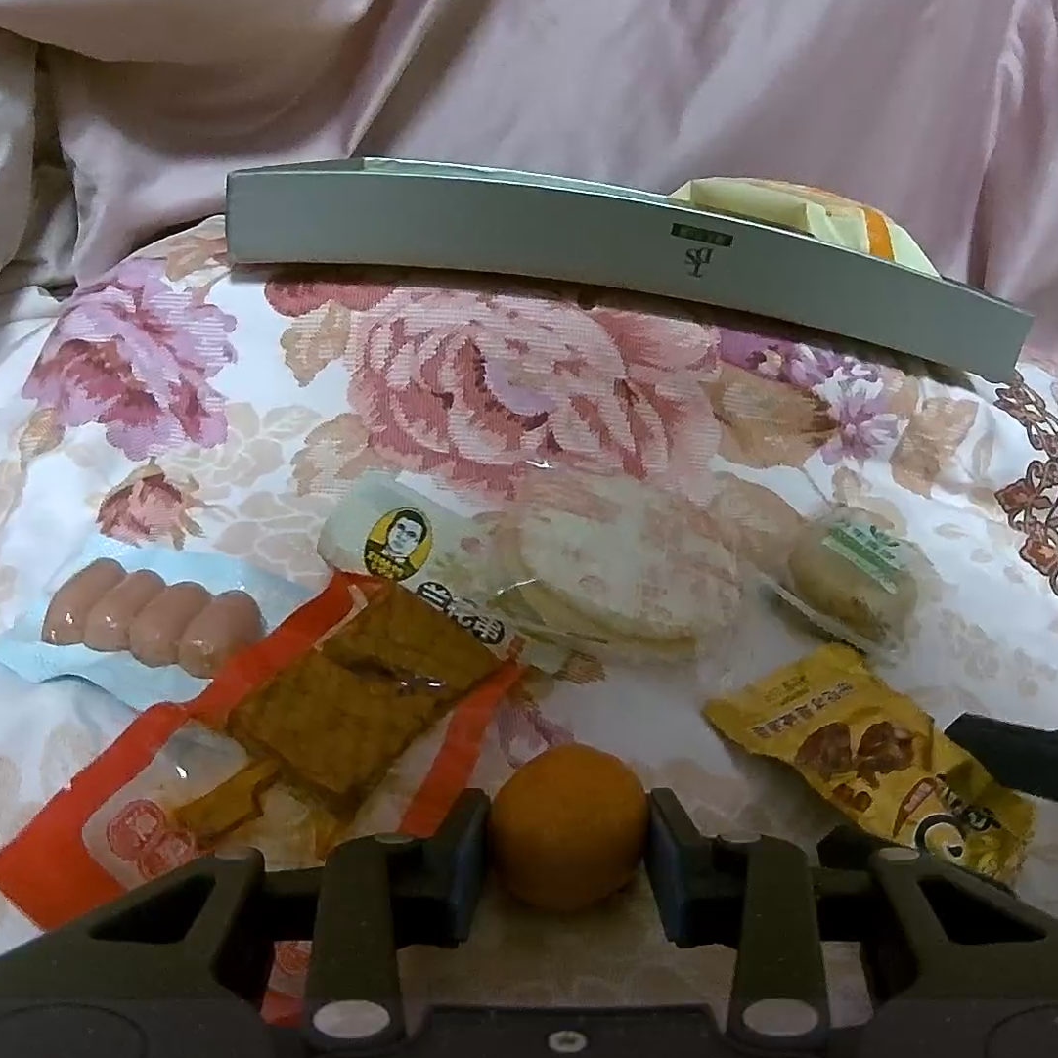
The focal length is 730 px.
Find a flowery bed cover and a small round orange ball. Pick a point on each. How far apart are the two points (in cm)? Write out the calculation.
Flowery bed cover: pixel (193, 402), depth ≈ 25.2 cm
Small round orange ball: pixel (567, 821), depth ≈ 13.0 cm
Gap across the image ≈ 19.4 cm
Depth gap = 25.2 - 13.0 = 12.2 cm
Distance = √(gap across the image² + depth gap²) = √(19.4² + 12.2²) = 22.9 cm
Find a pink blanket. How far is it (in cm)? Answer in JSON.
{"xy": [1007, 107], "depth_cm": 48.9}
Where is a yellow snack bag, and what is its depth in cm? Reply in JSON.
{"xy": [855, 737], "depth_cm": 18.8}
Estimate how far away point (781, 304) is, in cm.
26.0
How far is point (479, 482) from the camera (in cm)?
26.1
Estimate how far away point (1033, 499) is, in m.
0.305
